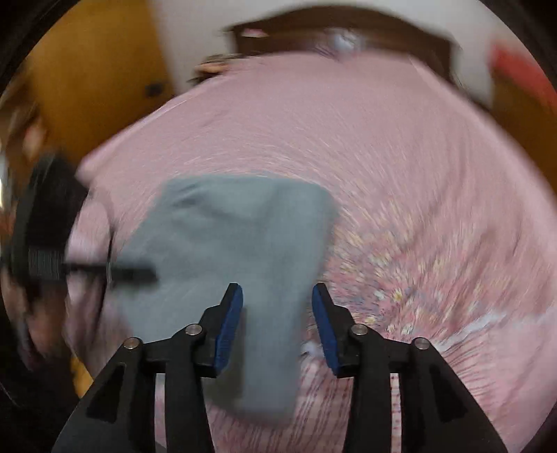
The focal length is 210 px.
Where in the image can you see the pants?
[237,251]

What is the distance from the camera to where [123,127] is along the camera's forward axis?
1.650 meters

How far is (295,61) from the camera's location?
4.021 ft

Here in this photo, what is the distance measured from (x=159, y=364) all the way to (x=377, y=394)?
0.075 metres

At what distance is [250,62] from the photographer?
53.08 inches

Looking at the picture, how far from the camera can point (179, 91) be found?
205.4 centimetres

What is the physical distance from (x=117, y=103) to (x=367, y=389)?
2.631 metres

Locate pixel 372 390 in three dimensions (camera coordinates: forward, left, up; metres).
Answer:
(0.046, -0.028, -0.046)

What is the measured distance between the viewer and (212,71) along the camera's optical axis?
145.9 cm

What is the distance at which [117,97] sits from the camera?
142.3 cm

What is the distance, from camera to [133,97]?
1592 mm

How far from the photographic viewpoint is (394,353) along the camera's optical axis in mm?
62

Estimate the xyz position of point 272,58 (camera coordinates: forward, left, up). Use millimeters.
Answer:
(1309, 37, 1437)
